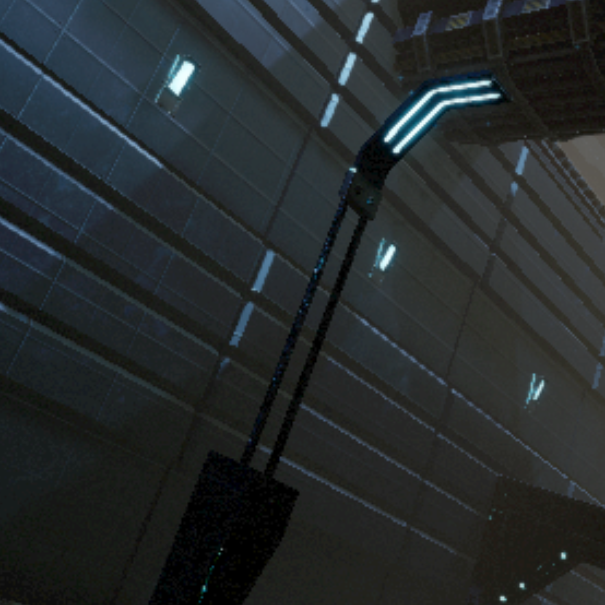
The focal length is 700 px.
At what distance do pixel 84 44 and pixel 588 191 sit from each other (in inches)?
635

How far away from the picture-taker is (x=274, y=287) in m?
11.6

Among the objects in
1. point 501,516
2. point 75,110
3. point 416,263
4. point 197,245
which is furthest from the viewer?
point 501,516

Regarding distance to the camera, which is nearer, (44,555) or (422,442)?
(44,555)

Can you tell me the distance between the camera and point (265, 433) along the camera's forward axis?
1174 centimetres

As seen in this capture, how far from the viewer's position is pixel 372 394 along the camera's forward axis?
13.7 m

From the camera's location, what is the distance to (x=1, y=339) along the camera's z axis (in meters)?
8.22

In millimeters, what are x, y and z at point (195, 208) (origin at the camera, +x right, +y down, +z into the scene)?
(-1610, -1404, 10228)

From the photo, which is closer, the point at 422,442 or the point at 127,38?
the point at 127,38

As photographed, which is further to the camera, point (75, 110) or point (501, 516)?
point (501, 516)

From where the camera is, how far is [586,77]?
11.7 meters

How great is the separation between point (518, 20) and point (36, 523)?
10525mm

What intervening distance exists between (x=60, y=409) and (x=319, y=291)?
200 inches

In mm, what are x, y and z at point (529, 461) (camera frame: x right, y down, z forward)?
(4965, 3475, 18136)

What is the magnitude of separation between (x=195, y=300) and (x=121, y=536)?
3450 mm

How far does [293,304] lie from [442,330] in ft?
15.4

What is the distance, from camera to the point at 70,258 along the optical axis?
29.6 ft

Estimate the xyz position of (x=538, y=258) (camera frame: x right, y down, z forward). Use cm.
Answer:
(536, -117, 1788)

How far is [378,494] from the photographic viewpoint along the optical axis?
14063 mm

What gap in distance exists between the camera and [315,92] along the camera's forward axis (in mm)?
11880

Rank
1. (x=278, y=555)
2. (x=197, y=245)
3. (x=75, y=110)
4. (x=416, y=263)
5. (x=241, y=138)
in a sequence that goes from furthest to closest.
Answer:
(x=416, y=263), (x=278, y=555), (x=241, y=138), (x=197, y=245), (x=75, y=110)

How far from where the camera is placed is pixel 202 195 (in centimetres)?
1039

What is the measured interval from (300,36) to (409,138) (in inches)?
263
